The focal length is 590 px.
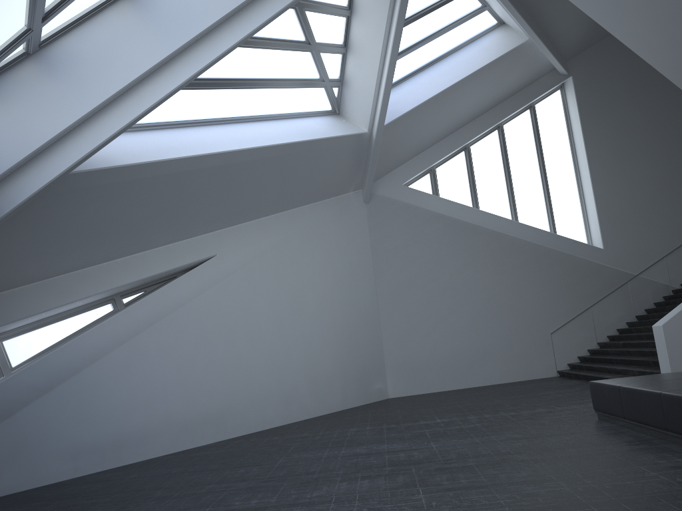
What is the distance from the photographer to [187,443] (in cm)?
1057

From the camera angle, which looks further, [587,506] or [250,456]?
[250,456]

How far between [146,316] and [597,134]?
51.5 ft

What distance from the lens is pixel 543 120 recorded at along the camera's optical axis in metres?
19.8

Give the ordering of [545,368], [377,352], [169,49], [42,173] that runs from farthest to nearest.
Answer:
[545,368] > [377,352] > [169,49] > [42,173]

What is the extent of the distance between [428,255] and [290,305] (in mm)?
5407

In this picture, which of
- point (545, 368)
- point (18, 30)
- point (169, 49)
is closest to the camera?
point (18, 30)

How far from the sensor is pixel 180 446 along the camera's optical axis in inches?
411

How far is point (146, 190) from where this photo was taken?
10054 mm

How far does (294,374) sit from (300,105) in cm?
638

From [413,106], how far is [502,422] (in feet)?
30.8

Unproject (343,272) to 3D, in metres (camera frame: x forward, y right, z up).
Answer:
(15.62, 0.06, -0.45)

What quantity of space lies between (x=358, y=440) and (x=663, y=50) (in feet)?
31.3

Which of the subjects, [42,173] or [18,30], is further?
[42,173]

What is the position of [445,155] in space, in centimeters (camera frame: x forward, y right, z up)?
(1805, 318, 306)

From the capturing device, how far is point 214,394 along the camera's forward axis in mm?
11278

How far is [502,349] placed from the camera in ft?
56.8

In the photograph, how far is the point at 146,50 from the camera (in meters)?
8.44

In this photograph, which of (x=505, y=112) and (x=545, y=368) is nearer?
(x=545, y=368)

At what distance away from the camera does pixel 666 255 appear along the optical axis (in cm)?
1909

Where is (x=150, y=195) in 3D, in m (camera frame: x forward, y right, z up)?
(10.20, -3.28, 1.04)

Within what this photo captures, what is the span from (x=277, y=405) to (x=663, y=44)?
1063cm

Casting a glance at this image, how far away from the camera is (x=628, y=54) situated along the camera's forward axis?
20.2m
